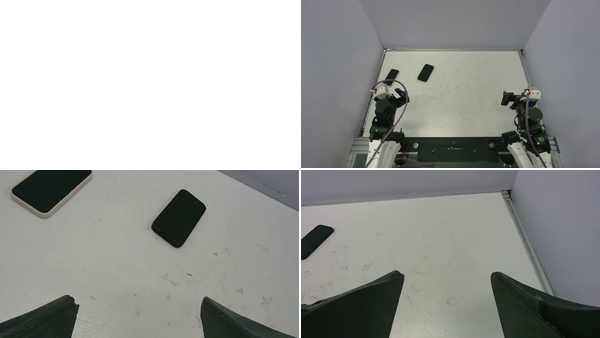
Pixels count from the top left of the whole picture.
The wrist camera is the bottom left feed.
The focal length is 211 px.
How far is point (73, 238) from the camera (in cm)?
36.1
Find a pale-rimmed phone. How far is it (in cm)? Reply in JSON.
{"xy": [51, 183], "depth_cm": 37.6}
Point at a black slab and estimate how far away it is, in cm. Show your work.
Pixel: (179, 218)
Edges: (165, 207), (193, 229)
Size in pixels = sqrt((193 - 165)**2 + (229 - 207)**2) = 36 px
True size ~ 7.6 cm
Depth = focal length * true size / size in pixels = 211 * 7.6 / 36 = 44.5 cm
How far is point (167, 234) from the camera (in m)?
0.420
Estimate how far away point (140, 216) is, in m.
0.427
